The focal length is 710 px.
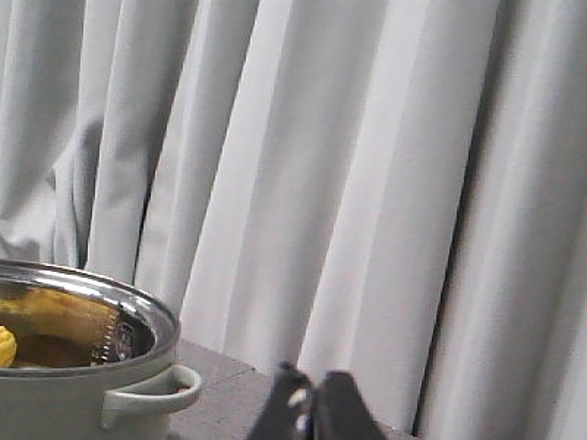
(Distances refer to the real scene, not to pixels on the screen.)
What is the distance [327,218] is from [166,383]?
0.389 m

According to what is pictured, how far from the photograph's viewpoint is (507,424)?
748 mm

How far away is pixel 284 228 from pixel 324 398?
730 millimetres

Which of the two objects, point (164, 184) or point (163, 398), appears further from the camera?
point (164, 184)

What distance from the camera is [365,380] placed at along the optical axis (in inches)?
30.87

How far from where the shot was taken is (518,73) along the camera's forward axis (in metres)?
0.717

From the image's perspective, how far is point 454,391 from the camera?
75.0 cm

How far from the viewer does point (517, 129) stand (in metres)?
0.716

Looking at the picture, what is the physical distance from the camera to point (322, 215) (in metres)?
0.835

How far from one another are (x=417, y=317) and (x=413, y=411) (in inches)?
4.20

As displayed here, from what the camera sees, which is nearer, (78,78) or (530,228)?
(530,228)

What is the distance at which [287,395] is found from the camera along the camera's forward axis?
0.354 feet

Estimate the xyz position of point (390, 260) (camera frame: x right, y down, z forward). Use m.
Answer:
(0.102, 0.043, 0.755)

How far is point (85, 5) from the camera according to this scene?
965 millimetres

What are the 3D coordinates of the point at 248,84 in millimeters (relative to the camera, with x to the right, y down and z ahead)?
(-53, -159, 842)

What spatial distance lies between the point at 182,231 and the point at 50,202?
24.6 cm

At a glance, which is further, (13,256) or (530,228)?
(13,256)

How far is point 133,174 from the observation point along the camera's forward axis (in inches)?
37.39

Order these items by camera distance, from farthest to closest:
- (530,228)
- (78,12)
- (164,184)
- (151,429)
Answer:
(78,12), (164,184), (530,228), (151,429)

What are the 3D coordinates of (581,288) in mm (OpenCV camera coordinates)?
(290, 69, 714)

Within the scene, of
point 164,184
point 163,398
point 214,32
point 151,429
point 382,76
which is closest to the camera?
point 163,398

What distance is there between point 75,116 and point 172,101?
0.169 metres

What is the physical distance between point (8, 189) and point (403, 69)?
60.4 centimetres
